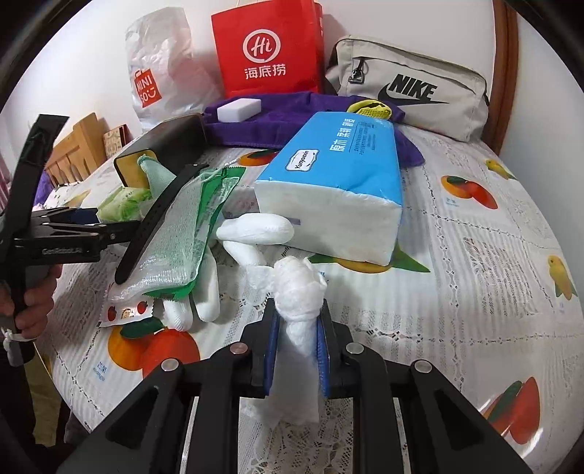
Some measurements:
<question>What distance is there between pixel <427, 304> and pixel <172, 186> in inches?</question>
<answer>8.9 inches</answer>
<question>Pixel <271, 317> farther than pixel <194, 393> by in inches?</question>
<answer>1.4 inches</answer>
<question>i need the depth for pixel <427, 304>
Answer in inches.</question>
<answer>4.9 inches</answer>
<question>For this image, determine the depth of pixel <186, 228>. Answer in inches.</question>
<answer>5.6 inches</answer>
<question>I'd like the distance from the camera to pixel <280, 118>. Answer in inches.</question>
<answer>14.0 inches</answer>
<question>Pixel <407, 271> or pixel <172, 186>, which one's closer?</question>
<answer>pixel <407, 271></answer>
